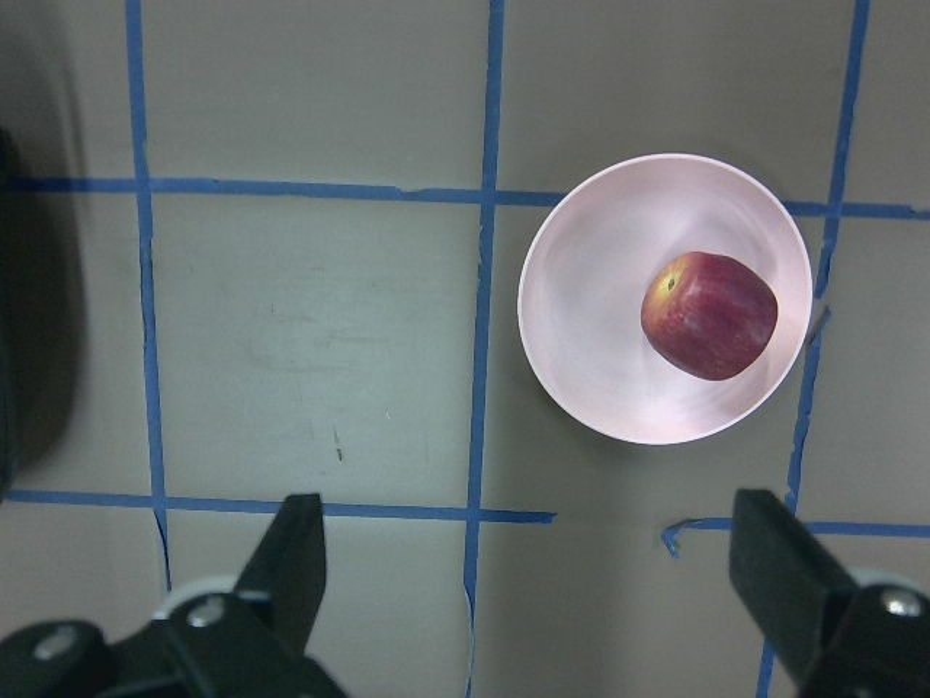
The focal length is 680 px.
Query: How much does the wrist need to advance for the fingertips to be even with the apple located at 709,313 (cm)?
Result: 25.4
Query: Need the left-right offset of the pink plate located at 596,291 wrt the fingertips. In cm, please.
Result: 6.5 right
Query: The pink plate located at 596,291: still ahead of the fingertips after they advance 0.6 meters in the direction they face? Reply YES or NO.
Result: NO
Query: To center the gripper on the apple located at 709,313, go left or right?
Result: right
